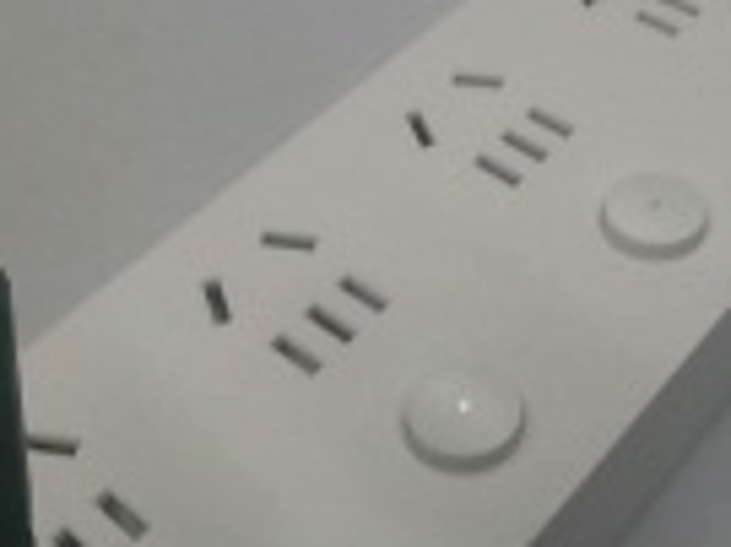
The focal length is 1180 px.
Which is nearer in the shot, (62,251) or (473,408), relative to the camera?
(473,408)

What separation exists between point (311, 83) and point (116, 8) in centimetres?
4.9

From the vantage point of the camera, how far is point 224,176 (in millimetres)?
215

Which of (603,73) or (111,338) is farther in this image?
(603,73)

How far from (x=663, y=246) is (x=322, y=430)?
0.172 ft

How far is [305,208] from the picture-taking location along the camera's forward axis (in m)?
0.17

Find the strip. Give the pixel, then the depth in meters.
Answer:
(506,333), 0.152 meters

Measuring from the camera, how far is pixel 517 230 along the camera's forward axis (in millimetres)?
163

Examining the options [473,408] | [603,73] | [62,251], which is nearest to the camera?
[473,408]

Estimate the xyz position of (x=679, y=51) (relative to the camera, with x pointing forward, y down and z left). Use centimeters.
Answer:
(18.4, -3.5, -5.0)

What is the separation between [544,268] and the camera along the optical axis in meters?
0.16

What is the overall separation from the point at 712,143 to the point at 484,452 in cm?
6.4

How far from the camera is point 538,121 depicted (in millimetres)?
176

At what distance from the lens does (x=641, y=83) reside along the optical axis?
180 millimetres

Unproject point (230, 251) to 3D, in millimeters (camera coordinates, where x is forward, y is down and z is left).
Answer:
(163, -3, 19)

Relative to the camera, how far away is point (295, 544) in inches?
5.33

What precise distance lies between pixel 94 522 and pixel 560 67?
3.86 inches

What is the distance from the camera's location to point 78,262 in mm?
203
